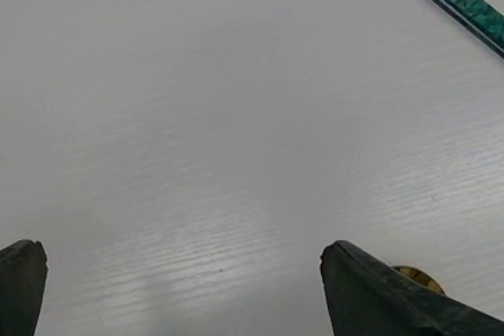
How far forward until the jaws are level with the knife located at (x=467, y=7), in meters? Answer in JSON. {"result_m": 0.148}
Relative to the hand, does the knife located at (x=467, y=7) fall on the left or right? Answer in JSON. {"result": "right"}
